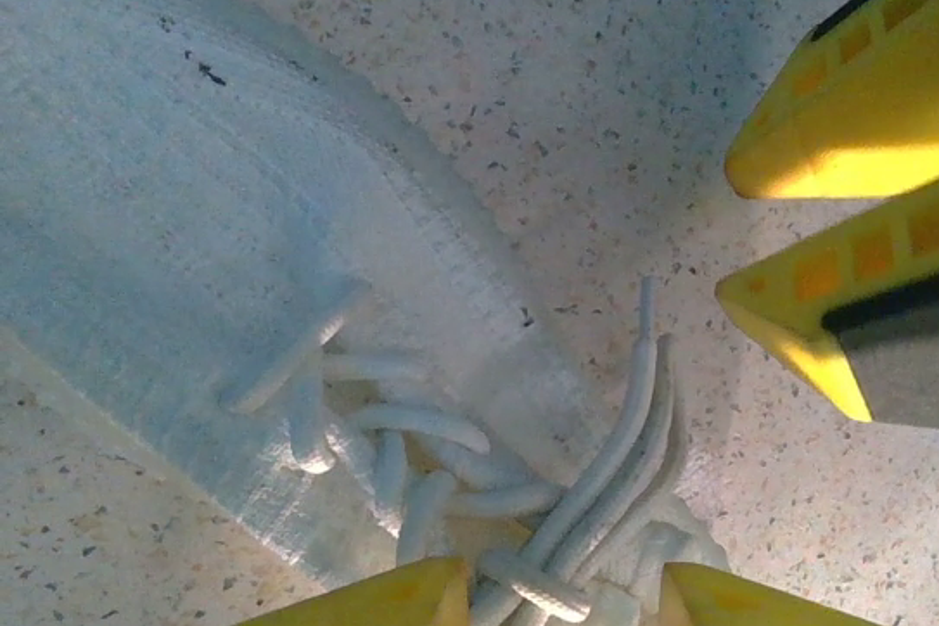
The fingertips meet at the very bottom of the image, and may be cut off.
Distance from the jaw tips to the shoe at (225, 230) along the approach axis? Answer in cm. Just the number.
=> 5.9
Shift needed to aim at the shoe at (225, 230), excluding any forward motion? Answer in cm.
=> left by 6.7, then up by 3.4
